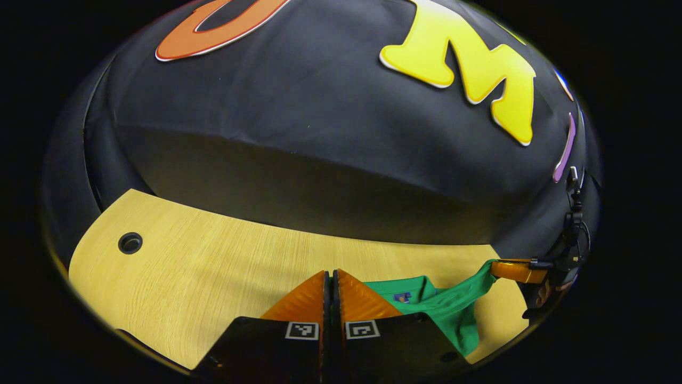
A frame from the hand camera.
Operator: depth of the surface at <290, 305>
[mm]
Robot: 73 mm.
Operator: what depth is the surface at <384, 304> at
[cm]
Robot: 7.3 cm.
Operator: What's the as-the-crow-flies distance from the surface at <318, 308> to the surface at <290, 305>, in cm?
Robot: 1.6 cm.
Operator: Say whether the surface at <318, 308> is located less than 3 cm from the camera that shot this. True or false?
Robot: False.
